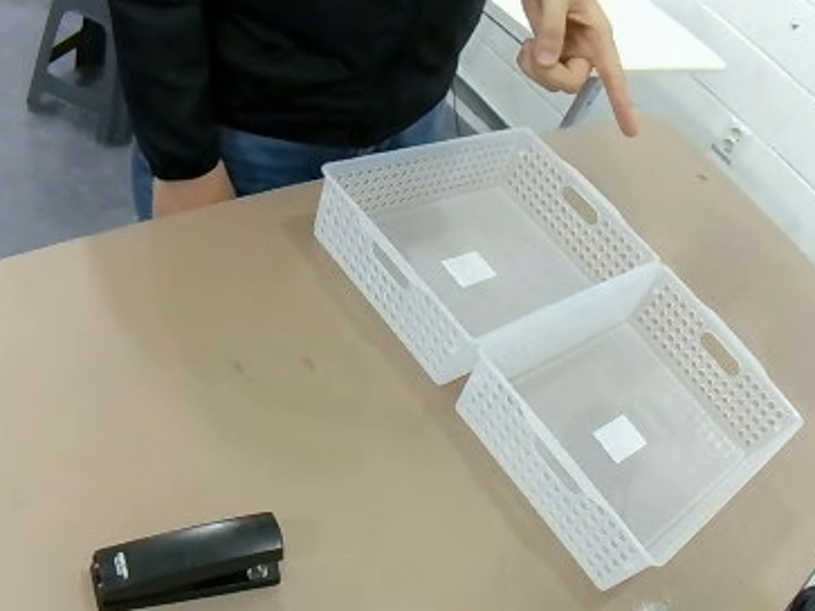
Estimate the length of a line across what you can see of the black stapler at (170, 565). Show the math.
Physical span ≈ 11.6 cm
Endpoints: (92, 579), (282, 546)
Span in pixels = √((282 - 92)² + (579 - 546)²) = 193 px
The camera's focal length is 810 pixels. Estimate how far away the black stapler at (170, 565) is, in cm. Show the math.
Depth = focal length × physical span / span in pixels = 810 × 11.6 / 193 = 48.7 cm
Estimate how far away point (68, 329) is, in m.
0.575
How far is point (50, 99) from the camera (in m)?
2.026
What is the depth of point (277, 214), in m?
0.720
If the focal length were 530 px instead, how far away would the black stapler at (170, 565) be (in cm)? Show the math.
Depth = focal length × physical span / span in pixels = 530 × 11.6 / 193 = 31.9 cm
